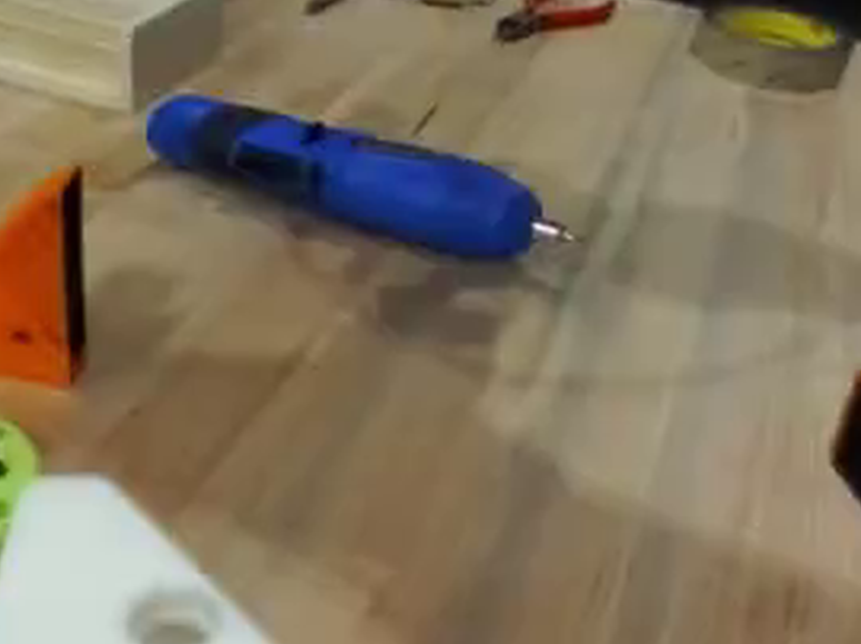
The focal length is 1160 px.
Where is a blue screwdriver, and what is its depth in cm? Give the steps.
Location: (422, 196)
Edges: (147, 128), (568, 234)
Size in pixels = √((568 - 147)² + (234 - 128)²) = 434 px
Real size ≈ 21.9 cm
Distance from the camera = focal length · real size / size in pixels = 1160 · 21.9 / 434 = 58.5 cm
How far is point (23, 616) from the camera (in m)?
0.14
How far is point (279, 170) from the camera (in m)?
0.57
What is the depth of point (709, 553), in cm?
40.7
